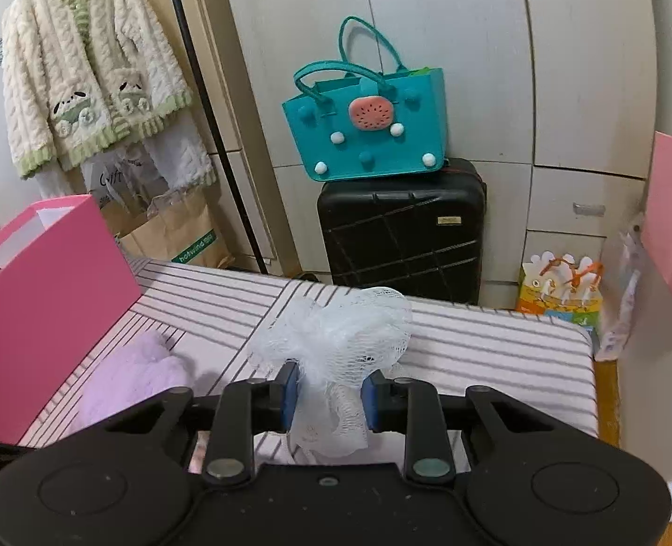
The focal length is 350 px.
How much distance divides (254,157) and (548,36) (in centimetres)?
97.5

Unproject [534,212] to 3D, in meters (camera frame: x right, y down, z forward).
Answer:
(0.527, -0.165, 0.814)

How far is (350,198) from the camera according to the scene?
2.318 ft

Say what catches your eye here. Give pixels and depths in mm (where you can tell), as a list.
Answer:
- teal felt bag (370, 124): 616 mm
- cream cardigan (84, 72): 645 mm
- white mesh bath puff (338, 335)
- black suitcase (403, 231): 708 mm

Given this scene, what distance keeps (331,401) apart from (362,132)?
62.3cm

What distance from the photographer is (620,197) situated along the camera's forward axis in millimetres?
681

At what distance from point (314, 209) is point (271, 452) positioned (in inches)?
35.47

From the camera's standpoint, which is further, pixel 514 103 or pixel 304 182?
pixel 304 182

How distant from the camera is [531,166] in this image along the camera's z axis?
74.3 cm

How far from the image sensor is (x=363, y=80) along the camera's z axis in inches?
23.45

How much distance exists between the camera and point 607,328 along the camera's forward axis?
0.746m

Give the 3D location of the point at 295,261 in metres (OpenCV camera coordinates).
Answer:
(-0.164, -0.049, 1.416)

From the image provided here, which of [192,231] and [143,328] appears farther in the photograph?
[192,231]

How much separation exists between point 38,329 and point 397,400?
27.2 cm

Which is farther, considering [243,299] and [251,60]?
[251,60]

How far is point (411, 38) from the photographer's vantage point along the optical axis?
64.7 cm

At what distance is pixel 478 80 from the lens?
66.2 cm

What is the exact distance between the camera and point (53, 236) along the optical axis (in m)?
0.207
